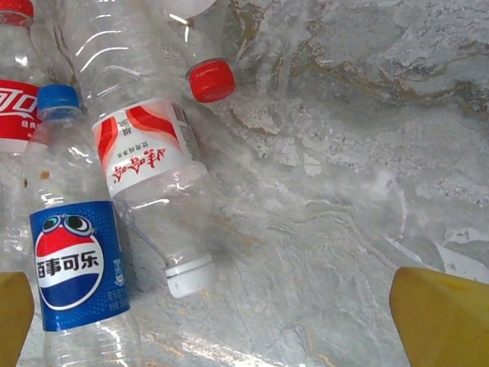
<question>Toward the blue cap at x=53, y=96: must the red cap at x=212, y=82 shift left or right in the frame?</question>
<answer>left</answer>
<question>Imagine someone sliding the blue-labelled bottle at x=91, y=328 over to the red cap at x=212, y=82. Right or left, in the image?</question>
<answer>right</answer>
<question>gripper needs to back off from the blue-labelled bottle — up or down in the frame?</question>
<answer>up</answer>
<question>Which vertical direction, in this photo, should the gripper move to close the distance between itself and the red cap at x=212, y=82?</question>
<answer>up</answer>
<question>To bring the blue-labelled bottle over to the blue cap at x=53, y=96, does the robot need to move it down or up in the image?</question>
<answer>up</answer>
